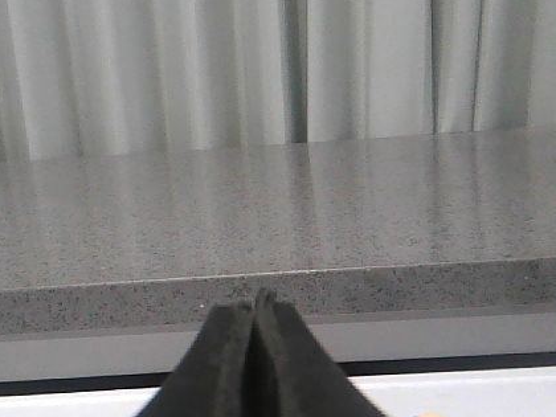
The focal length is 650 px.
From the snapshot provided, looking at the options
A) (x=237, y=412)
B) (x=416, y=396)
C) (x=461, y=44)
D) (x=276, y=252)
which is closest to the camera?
(x=237, y=412)

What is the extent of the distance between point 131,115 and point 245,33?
250mm

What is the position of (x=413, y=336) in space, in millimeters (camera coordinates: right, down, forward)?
(110, 104, 537)

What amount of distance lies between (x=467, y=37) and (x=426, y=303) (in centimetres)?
71.4

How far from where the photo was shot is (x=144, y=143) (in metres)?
1.182

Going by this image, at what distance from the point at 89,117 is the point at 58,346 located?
709 mm

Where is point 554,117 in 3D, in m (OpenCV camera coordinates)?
(0.490, -0.163, 1.182)

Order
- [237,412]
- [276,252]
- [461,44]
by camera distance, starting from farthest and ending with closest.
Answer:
[461,44] → [276,252] → [237,412]

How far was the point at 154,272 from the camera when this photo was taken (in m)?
0.544

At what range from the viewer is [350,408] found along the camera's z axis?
8.3 centimetres

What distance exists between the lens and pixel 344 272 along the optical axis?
52.2cm

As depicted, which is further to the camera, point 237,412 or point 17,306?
point 17,306

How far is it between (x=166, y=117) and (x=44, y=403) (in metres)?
0.722

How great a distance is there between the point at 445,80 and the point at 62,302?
82.5 cm

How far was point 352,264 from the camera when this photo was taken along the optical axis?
53.3 cm

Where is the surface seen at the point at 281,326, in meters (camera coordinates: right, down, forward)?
(0.001, 0.020, 0.111)

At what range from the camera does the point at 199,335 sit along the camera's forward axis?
110 mm

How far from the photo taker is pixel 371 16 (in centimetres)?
110.8

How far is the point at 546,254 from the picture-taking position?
1.716 feet

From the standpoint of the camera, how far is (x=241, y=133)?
119.1 cm

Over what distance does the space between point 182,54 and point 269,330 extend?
1.084 metres

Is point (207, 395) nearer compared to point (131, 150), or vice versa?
point (207, 395)

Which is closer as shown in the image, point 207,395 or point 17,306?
point 207,395
